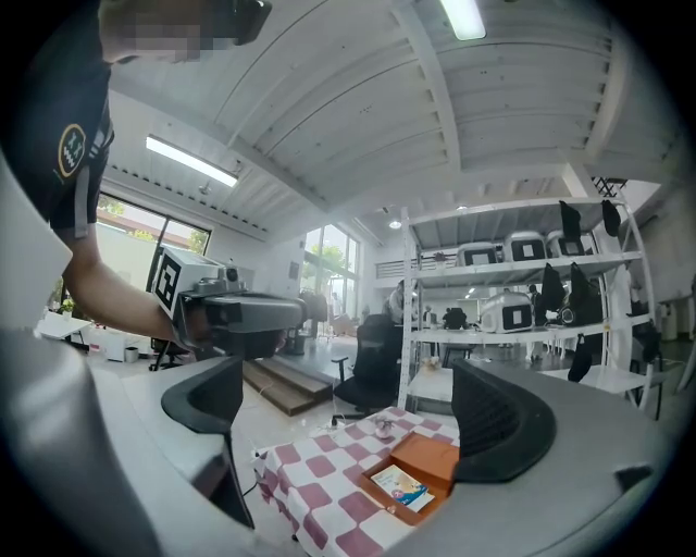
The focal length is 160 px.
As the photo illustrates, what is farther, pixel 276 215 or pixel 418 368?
pixel 276 215

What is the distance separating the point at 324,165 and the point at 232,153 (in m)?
1.109

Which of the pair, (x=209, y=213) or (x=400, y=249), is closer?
(x=209, y=213)

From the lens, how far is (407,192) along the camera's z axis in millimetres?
1904

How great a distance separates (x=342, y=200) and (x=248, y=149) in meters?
1.462

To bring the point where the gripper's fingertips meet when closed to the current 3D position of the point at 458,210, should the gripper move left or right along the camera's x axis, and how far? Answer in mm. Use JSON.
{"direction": "right", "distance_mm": 802}

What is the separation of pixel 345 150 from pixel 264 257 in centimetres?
293.6

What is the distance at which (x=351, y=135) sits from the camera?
140.2 centimetres

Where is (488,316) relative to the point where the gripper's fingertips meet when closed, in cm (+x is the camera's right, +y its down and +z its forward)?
(93.7, 18.9, 76.3)

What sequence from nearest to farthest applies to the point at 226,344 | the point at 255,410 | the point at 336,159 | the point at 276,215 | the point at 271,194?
1. the point at 226,344
2. the point at 255,410
3. the point at 336,159
4. the point at 271,194
5. the point at 276,215

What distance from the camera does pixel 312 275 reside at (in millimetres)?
4933

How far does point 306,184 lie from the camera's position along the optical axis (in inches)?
84.89

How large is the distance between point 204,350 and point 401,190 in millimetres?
2338

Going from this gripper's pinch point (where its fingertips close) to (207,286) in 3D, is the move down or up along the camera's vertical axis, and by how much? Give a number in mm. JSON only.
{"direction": "up", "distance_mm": 44}

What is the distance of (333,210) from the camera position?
8.135ft

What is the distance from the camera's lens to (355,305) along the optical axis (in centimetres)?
619.3

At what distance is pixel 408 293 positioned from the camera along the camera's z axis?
1093 mm

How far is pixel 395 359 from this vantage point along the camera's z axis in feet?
4.990

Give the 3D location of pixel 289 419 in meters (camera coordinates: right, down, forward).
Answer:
(-0.588, 1.448, 1.343)

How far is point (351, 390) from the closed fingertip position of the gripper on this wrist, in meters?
1.522

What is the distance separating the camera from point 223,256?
114.03 inches

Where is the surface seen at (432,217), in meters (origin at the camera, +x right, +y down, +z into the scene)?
(0.635, -0.461, 1.102)

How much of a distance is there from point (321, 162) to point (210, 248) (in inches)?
105.94

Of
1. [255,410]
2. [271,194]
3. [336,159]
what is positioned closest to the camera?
[255,410]

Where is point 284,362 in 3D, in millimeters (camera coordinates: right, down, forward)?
(-1068, 1434, 2543)

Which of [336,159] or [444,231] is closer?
[444,231]

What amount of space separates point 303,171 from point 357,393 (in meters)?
2.586
